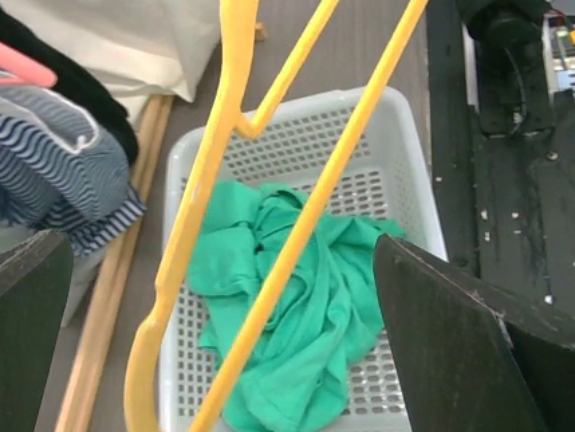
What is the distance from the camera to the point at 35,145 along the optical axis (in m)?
0.392

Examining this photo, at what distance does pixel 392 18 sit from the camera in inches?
27.10

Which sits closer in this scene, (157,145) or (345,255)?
(345,255)

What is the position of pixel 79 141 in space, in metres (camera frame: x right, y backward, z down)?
(-0.168, -0.407, -0.060)

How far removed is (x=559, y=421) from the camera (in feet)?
0.240

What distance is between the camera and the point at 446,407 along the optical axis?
0.108 metres

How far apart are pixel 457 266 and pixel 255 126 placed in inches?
16.08

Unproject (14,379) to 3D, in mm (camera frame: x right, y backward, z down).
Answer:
(-57, -107, 34)

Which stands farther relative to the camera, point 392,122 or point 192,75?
point 192,75

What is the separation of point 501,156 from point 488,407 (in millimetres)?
533

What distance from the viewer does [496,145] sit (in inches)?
23.01

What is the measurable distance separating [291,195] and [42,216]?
275 mm

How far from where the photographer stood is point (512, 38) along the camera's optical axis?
515 millimetres

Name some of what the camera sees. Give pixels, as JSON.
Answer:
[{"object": "hanger", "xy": [232, 124]}]

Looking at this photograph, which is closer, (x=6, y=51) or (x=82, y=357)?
(x=6, y=51)

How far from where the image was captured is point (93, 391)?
61.6 cm

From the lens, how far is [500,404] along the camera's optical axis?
87mm

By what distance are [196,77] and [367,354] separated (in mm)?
397
